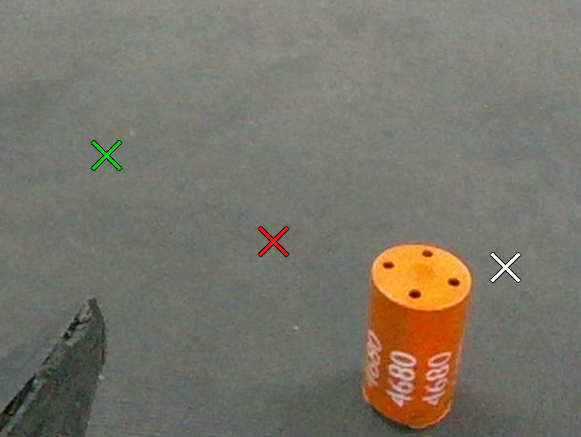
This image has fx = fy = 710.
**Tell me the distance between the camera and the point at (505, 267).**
45.2 centimetres.

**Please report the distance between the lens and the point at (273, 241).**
47.2 centimetres.

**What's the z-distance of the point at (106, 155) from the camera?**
56.7 centimetres.

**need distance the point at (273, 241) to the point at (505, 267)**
15.3 centimetres.

